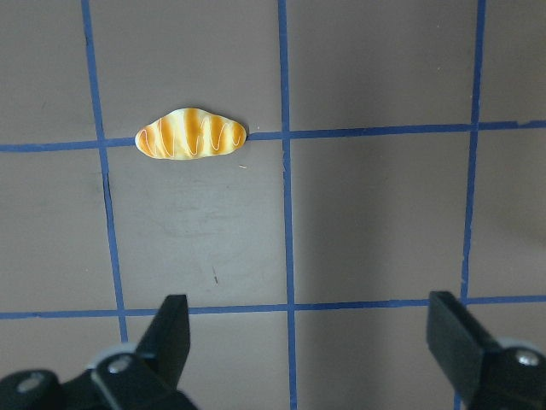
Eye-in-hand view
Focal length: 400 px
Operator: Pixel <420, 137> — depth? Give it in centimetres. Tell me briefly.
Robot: 51.2cm or so.
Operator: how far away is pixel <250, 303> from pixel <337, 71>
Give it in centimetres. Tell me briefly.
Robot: About 33.1cm apart.
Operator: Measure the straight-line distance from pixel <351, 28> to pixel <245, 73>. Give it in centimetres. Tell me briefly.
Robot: Roughly 14.0cm in a straight line.
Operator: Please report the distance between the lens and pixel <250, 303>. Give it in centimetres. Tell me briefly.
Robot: Around 56.1cm.
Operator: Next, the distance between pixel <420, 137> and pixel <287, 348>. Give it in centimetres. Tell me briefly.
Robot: Just about 34.5cm.
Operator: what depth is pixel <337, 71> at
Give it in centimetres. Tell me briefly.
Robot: I'd estimate 49.7cm.
